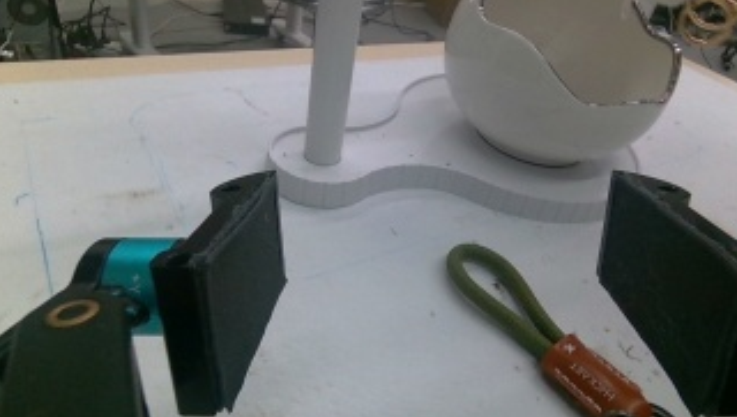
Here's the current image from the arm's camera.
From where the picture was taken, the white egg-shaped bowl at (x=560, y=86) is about 24 centimetres away.
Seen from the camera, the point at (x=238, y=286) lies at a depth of 8 centimetres.
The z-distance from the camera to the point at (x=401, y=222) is 26 centimetres.
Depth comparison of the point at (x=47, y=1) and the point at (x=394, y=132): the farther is the point at (x=47, y=1).
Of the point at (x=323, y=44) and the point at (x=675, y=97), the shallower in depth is the point at (x=323, y=44).
